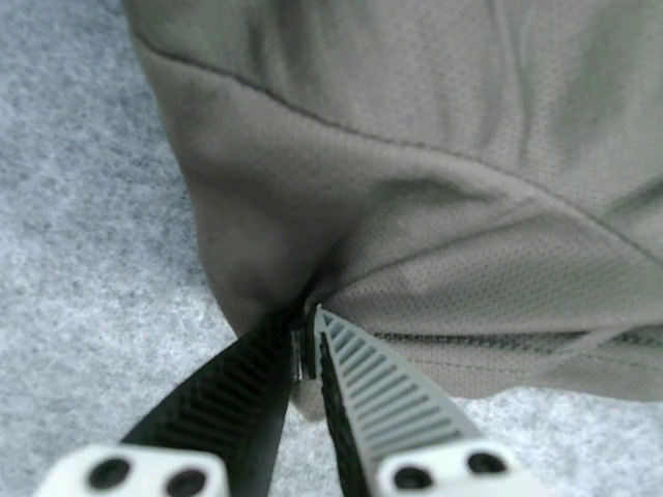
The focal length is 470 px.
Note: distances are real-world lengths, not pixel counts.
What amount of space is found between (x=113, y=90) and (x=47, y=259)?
4.7cm

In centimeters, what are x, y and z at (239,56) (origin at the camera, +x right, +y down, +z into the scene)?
(-1.8, -4.1, 10.4)

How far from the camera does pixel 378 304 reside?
4.77 inches

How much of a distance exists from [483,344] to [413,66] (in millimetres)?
72

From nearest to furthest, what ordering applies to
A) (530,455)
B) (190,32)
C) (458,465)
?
(458,465) < (190,32) < (530,455)

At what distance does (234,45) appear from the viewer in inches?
4.07

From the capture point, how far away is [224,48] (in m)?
0.103

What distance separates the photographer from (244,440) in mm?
85

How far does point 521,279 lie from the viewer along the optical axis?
0.118 m

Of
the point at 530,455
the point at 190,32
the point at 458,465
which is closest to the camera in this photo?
the point at 458,465

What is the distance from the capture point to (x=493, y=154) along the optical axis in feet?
0.366

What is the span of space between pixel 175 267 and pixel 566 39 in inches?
4.21

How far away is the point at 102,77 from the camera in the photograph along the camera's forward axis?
0.103m

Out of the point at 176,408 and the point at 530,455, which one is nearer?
the point at 176,408

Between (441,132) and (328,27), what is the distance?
0.113 feet

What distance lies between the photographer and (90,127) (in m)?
0.108

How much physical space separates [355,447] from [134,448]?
1.43 inches

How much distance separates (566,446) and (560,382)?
27 millimetres

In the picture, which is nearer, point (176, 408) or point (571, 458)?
point (176, 408)

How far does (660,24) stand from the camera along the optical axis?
104 millimetres

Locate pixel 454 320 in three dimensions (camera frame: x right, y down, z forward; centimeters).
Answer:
(3.4, 1.9, 12.0)

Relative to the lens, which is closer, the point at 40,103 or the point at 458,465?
the point at 458,465

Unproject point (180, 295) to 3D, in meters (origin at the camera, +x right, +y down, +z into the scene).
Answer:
(-0.037, 0.013, 0.123)
